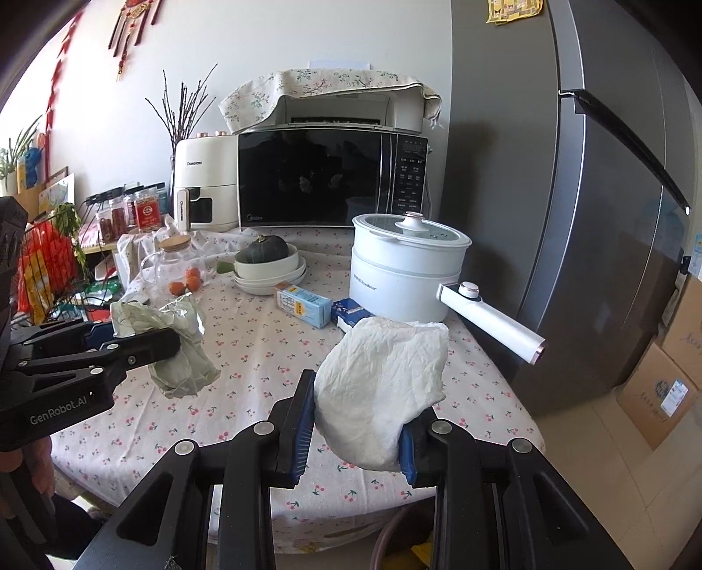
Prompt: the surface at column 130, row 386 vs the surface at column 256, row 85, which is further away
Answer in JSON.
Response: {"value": "surface at column 256, row 85"}

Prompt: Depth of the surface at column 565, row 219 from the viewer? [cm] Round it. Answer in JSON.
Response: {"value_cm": 34}

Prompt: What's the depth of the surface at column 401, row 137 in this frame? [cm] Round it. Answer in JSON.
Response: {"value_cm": 52}

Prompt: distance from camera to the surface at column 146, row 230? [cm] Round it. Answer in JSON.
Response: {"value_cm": 66}

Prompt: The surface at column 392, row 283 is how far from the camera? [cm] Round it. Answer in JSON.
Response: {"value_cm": 46}

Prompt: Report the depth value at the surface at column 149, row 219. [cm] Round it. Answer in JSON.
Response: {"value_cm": 65}

